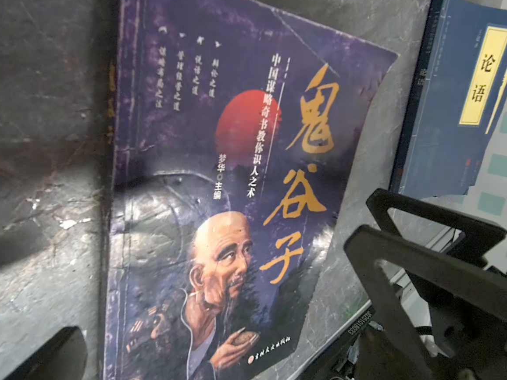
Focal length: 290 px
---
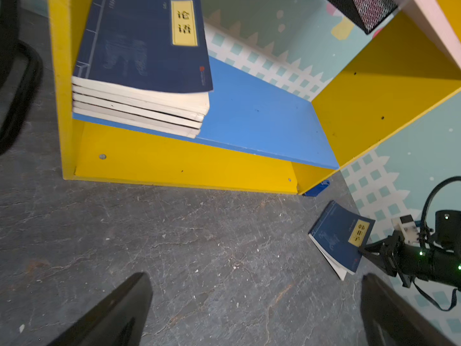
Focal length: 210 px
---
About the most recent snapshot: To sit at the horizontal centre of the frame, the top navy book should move right.
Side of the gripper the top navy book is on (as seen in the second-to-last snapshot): right
